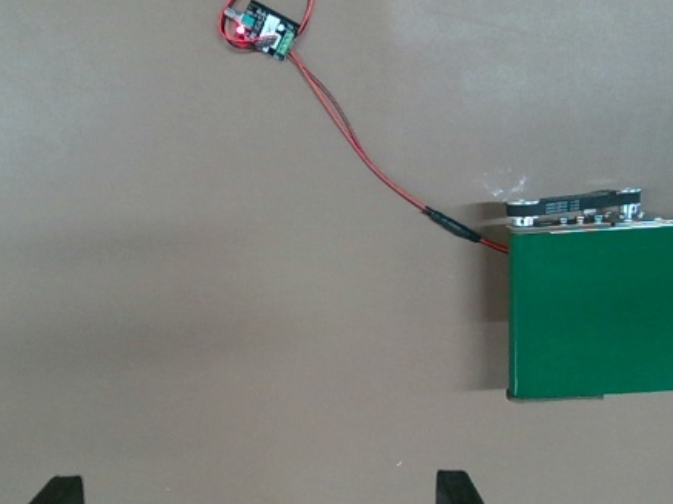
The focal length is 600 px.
What's the physical length of the small circuit board at <274, 33>? Use centimetres.
5.0
I'm curious how wide the small circuit board at <274, 33> is. Use centimetres.
3.2
